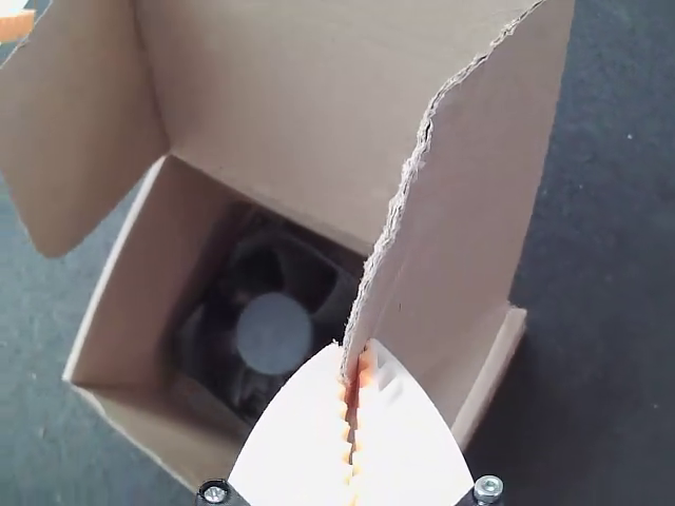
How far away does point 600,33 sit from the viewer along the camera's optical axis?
0.983 ft

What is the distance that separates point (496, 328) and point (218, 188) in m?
0.172

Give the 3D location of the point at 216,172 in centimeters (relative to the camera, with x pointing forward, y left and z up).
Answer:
(25.4, 5.8, 4.2)

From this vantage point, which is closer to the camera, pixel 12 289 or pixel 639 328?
pixel 639 328

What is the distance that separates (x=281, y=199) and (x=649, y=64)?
0.773 ft

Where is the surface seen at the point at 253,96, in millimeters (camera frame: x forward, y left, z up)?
(214, 35, 65)

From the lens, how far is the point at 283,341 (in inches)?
11.16

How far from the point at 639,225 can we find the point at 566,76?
98 millimetres

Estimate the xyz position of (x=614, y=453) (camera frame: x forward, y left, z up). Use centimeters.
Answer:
(24.9, -13.6, -9.5)

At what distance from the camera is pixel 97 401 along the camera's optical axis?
0.810ft

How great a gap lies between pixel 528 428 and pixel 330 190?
152mm

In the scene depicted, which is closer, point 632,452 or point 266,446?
point 266,446

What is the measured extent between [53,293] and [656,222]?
399 mm

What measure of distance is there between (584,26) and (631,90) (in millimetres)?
52

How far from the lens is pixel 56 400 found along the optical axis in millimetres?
356

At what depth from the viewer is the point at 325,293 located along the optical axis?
0.288 meters

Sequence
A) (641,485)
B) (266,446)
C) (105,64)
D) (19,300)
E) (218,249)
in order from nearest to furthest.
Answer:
(266,446)
(105,64)
(641,485)
(218,249)
(19,300)

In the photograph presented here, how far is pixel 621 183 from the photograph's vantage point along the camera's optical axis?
0.278 metres

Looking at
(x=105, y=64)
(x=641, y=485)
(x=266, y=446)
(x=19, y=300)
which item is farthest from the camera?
(x=19, y=300)

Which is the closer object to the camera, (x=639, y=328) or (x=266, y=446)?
(x=266, y=446)

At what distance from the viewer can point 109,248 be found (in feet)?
1.213

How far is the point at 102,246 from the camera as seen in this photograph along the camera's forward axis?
37.2cm

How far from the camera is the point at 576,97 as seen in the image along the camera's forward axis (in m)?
0.296
